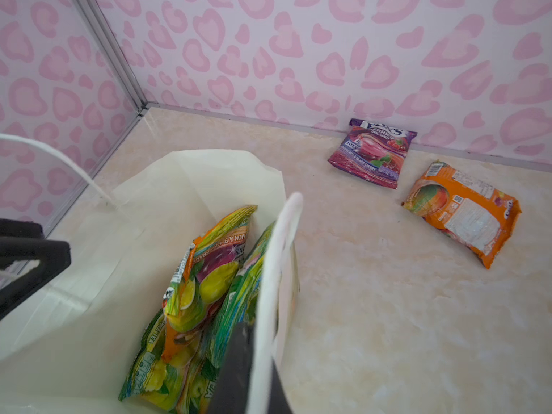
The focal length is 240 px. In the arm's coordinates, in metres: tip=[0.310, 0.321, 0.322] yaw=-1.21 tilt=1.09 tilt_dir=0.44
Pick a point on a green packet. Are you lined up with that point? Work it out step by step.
Green packet: pixel (242, 295)
Where the gripper would land if lowered straight down: (279, 370)
Offset right in the image ≈ -0.021 m
Offset up in the image ≈ 0.043 m
Image right, in the arm's axes = (cos(yaw), sin(yaw)) = (cos(-1.21), sin(-1.21)) = (0.353, -0.936)
Image up, in the arm's axes = (-sin(yaw), cos(yaw)) = (0.936, 0.353)
Move = offset right · image right + offset up · image up = -0.021 · (0.353, -0.936) + 0.043 · (0.936, 0.353) = (0.033, 0.035) m
New position = tip + move = (0.310, 0.321) + (0.033, 0.035) = (0.343, 0.356) m
Distance to move = √(0.033² + 0.035²) = 0.048 m
Lined up (within 0.02 m)? 0.048 ≥ 0.02, so no
